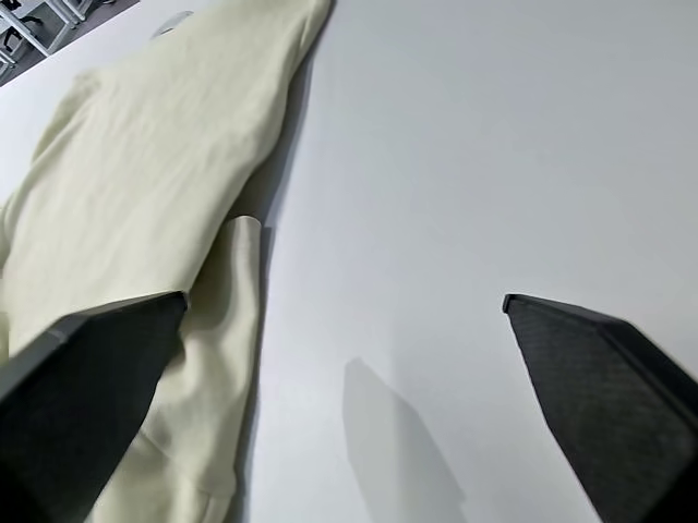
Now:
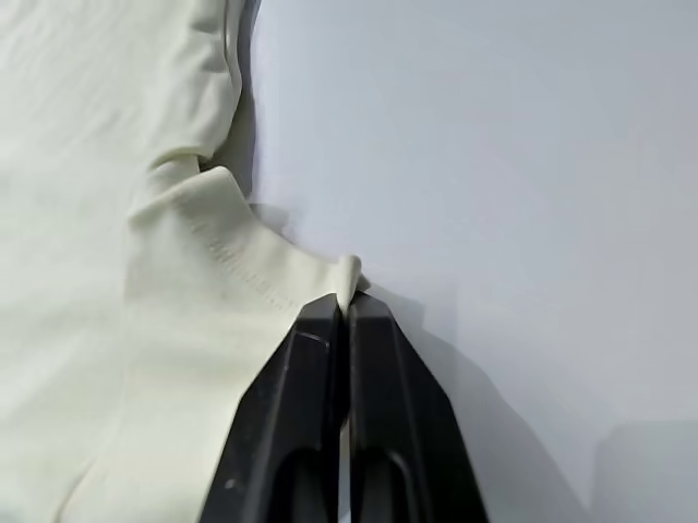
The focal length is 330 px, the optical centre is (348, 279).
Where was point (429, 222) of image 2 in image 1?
[500, 174]
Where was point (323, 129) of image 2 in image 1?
[391, 134]
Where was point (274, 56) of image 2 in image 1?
[338, 97]
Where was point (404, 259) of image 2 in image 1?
[486, 205]
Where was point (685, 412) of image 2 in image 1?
out of view
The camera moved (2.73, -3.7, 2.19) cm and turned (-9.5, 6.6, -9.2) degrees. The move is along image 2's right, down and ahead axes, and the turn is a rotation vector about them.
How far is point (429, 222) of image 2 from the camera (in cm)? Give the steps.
Match in image 1: (500, 174)
Lens distortion: small
Without the rotation = (500, 174) rotated by (9.5, -6.6, 9.2) degrees = (483, 141)
Parallax in y = 141 − 222 = -81 px
Pixels from centre = 141 − 279 = -138 px
Depth = (focal length × move down − pixels from centre × move ahead) ÷ parallax = (330 × (-3.7) − (-138) × 2.19) ÷ (-81) = (-1221 − (-302.22)) ÷ (-81) = -918.78 ÷ (-81) = 11.3 cm
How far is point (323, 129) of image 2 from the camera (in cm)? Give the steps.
Match in image 1: (391, 134)
Lens distortion: small
Without the rotation = (391, 134) rotated by (9.5, -6.6, 9.2) degrees = (384, 72)
Parallax in x = 384 − 323 = 61 px
Pixels from centre = 384 − 348 = 36 px
Depth = (focal length × move right − pixels from centre × move ahead) ÷ parallax = (330 × 2.73 − 36 × 2.19) ÷ 61 = (900.9 − 78.84) ÷ 61 = 822.06 ÷ 61 = 13.5 cm
